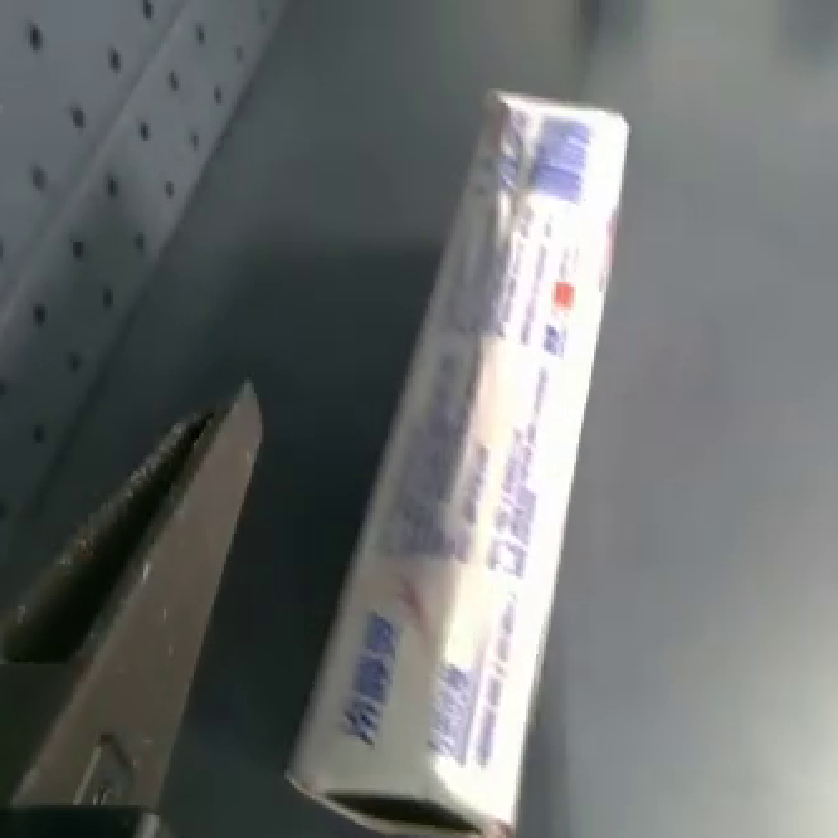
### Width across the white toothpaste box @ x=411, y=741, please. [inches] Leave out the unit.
1.7

